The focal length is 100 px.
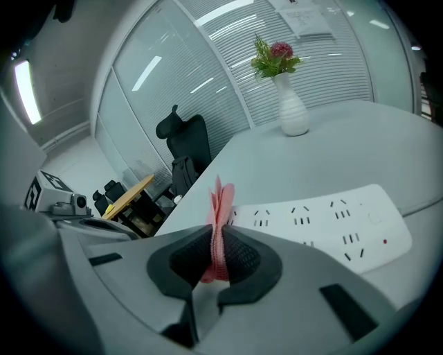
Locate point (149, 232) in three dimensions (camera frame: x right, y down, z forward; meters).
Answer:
(-1.330, 1.093, 1.609)

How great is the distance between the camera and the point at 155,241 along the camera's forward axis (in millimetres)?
59

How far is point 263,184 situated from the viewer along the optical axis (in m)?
0.19

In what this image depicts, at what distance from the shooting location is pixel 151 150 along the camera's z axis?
1193mm

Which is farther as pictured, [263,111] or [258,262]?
[263,111]

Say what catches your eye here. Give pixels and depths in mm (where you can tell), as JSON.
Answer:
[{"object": "power strip", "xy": [326, 221]}, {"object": "folded cloth", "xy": [220, 221], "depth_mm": 103}]

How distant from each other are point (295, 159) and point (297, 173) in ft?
0.17

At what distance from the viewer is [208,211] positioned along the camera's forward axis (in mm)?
202

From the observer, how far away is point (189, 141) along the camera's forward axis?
789 millimetres

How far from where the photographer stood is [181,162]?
31.01 inches

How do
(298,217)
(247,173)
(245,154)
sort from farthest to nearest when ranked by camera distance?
(245,154) > (247,173) > (298,217)

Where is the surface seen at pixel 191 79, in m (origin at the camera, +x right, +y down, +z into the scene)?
(-0.220, -0.748, 0.635)

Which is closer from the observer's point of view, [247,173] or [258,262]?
[258,262]

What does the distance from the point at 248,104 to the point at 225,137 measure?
30.2 centimetres

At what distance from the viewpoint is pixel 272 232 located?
90 mm

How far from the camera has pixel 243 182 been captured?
0.23m

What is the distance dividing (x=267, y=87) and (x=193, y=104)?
57.1 cm

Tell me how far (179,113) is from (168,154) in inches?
19.86
